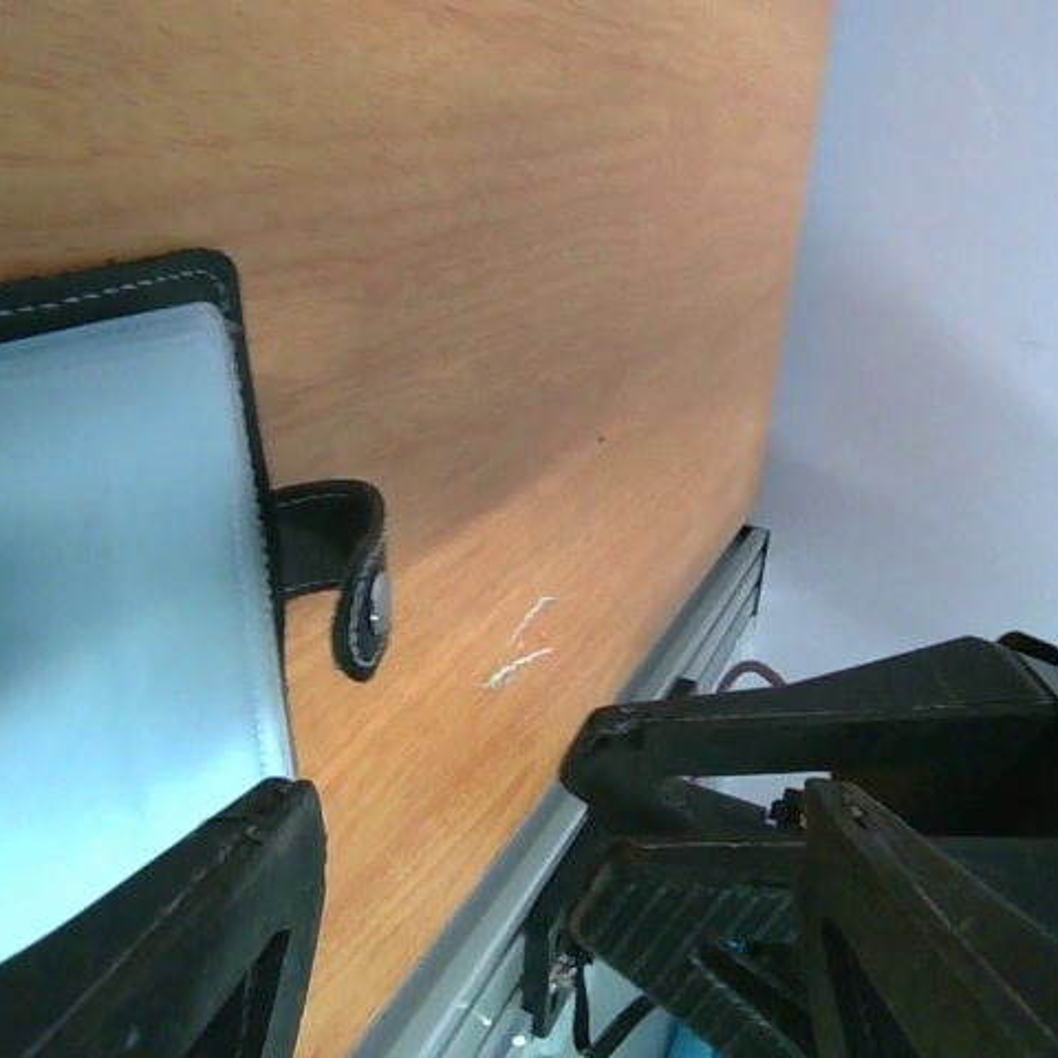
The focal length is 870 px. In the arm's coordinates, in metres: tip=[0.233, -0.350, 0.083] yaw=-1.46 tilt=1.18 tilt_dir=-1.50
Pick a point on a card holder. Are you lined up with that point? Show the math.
Card holder: pixel (82, 556)
Going straight down, the gripper lands at: (132, 682)
Offset right in the image ≈ -0.002 m
Offset up in the image ≈ 0.021 m
Image right, in the arm's axes = (cos(yaw), sin(yaw)) = (cos(-1.46), sin(-1.46)) = (0.111, -0.994)
Image up, in the arm's axes = (-sin(yaw), cos(yaw)) = (0.994, 0.111)
Move = offset right × image right + offset up × image up = -0.002 × (0.111, -0.994) + 0.021 × (0.994, 0.111) = (0.021, 0.004) m
New position = tip + move = (0.233, -0.350) + (0.021, 0.004) = (0.254, -0.346) m
Distance to move = √(0.021² + 0.004²) = 0.021 m
Lined up (within 0.02 m)? 0.021 ≥ 0.02, so no
